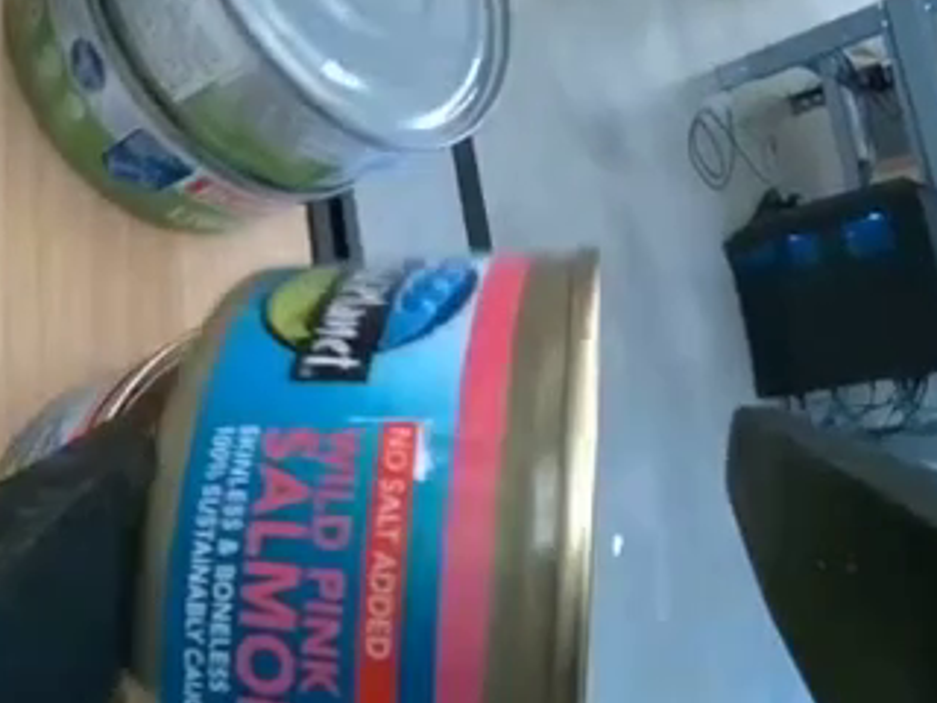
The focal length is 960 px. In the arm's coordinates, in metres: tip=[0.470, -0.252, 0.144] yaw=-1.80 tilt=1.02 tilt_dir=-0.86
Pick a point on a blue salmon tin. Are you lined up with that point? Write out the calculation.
Blue salmon tin: pixel (387, 546)
Where the gripper would land if it went straight down: (33, 557)
Gap right in the image ≈ -0.019 m (as if seen from straight overhead; perspective puts the point's pixel right of the landing spot)
Gap up in the image ≈ -0.012 m
Image right, in the arm's axes = (cos(yaw), sin(yaw)) = (cos(-1.80), sin(-1.80)) = (-0.227, -0.974)
Image up, in the arm's axes = (-sin(yaw), cos(yaw)) = (0.974, -0.227)
Move = gap right · image right + gap up · image up = -0.019 · (-0.227, -0.974) + (-0.012) · (0.974, -0.227) = (-0.007, 0.021) m
Goal = tip + move = (0.470, -0.252) + (-0.007, 0.021) = (0.463, -0.231) m
Length of the move = √((-0.007)² + 0.021²) = 0.022 m
Lined up (within 0.02 m)? 0.022 ≥ 0.02, so no
